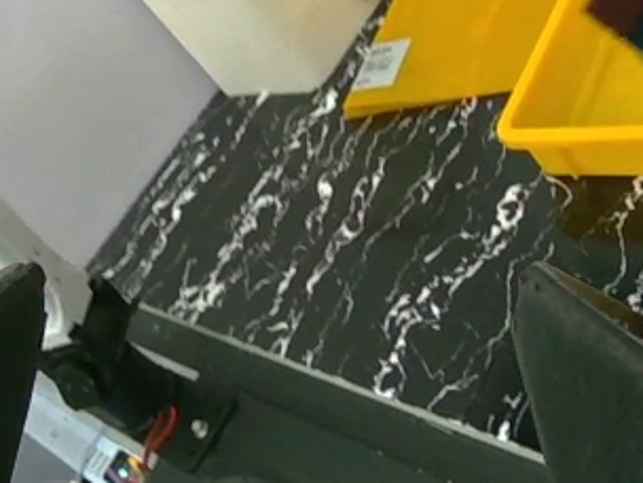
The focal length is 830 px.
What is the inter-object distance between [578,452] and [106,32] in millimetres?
978

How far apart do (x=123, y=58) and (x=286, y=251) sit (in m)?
0.391

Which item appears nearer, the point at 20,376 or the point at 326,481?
the point at 20,376

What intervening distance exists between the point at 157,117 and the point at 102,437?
1.455 feet

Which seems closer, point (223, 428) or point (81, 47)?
point (223, 428)

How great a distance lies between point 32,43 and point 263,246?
38.7cm

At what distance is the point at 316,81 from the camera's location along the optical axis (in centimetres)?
95.0

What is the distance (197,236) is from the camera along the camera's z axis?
0.908 meters

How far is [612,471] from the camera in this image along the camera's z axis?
0.107 m

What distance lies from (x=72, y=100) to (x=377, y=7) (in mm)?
388

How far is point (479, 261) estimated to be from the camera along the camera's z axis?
2.156 ft

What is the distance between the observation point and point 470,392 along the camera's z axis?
590 millimetres

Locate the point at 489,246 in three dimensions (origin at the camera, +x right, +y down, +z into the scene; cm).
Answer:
(13.1, 0.3, 65.9)

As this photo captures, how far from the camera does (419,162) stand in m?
0.771

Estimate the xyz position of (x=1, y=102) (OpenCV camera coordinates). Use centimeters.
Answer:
(-37.1, -16.0, 93.1)

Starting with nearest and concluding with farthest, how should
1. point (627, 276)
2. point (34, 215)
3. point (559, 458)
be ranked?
point (559, 458)
point (627, 276)
point (34, 215)

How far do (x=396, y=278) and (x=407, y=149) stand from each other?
0.154m

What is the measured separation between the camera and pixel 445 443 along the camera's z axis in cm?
57.7

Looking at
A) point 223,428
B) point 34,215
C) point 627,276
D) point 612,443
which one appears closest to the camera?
point 612,443

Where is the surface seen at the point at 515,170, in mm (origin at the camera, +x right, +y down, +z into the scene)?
(160, -60, 692)

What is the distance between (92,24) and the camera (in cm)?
99.0

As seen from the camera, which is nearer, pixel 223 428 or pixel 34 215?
pixel 223 428

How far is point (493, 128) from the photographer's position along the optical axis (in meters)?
0.742
